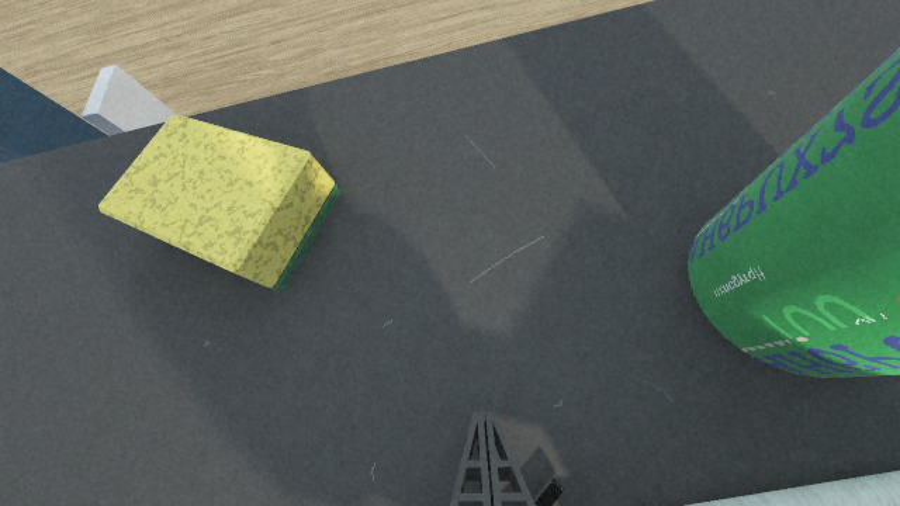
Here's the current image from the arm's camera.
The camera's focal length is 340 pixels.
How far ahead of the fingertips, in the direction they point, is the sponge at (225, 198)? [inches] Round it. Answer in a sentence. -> Projected onto the approach axis, the distance from the fingertips to the sponge at (225, 198) comes to 3 in.
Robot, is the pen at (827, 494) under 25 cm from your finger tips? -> Yes
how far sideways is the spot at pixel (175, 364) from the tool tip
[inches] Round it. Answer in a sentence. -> I need to move sideways to line up with the spot at pixel (175, 364), and the move is 6 in to the left.
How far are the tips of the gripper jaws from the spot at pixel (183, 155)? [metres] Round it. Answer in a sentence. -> The spot at pixel (183, 155) sits 0.18 m from the gripper's fingertips.
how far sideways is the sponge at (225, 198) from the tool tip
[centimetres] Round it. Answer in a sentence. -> I need to move sideways to line up with the sponge at (225, 198), and the move is 11 cm to the left.
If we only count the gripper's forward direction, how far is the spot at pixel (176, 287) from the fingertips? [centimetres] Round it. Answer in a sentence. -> Ignoring sideways offset, the spot at pixel (176, 287) is ahead of the fingertips along the gripper's pointing direction by 7 cm.
